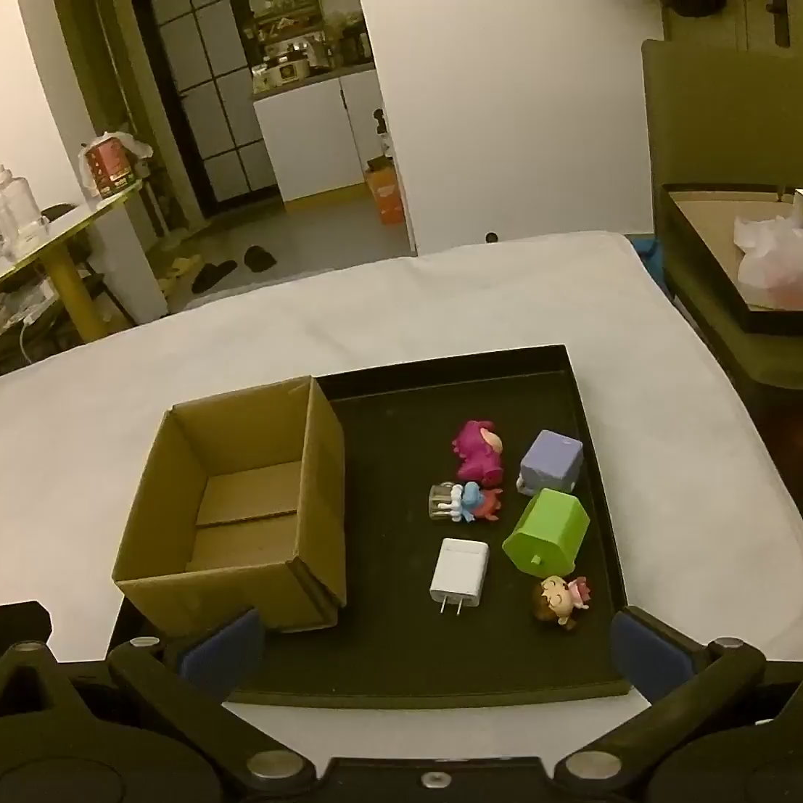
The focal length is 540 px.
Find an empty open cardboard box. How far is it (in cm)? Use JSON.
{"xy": [236, 508], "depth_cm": 46.3}
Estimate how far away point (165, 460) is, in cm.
43.1
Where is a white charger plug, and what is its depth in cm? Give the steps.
Location: (459, 570)
Opposite edges: (452, 604), (465, 539)
Apparent span = √((465 − 452)² + (604 − 539)²) = 66 px
Physical span ≈ 4.8 cm
Depth = focal length × physical span / apparent span = 540 × 4.8 / 66 = 39.3 cm
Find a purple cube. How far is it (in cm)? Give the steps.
Location: (553, 461)
Opposite edges: (522, 457), (578, 476)
Apparent span = √((578 − 522)² + (476 − 457)²) = 59 px
Physical span ≈ 4.5 cm
Depth = focal length × physical span / apparent span = 540 × 4.5 / 59 = 41.2 cm
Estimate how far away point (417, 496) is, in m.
0.449
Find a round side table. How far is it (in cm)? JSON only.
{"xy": [51, 240], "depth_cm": 76.8}
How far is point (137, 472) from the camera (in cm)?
55.9
